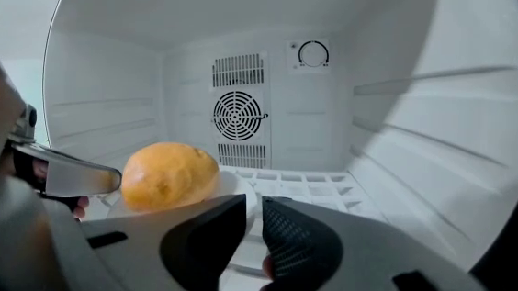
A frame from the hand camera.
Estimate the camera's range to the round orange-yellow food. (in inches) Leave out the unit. 3.6
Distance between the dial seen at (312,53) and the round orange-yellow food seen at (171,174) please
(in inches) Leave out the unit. 9.0
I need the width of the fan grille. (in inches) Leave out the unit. 3.2
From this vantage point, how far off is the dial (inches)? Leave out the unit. 7.2
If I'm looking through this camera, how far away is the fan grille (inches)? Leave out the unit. 8.3
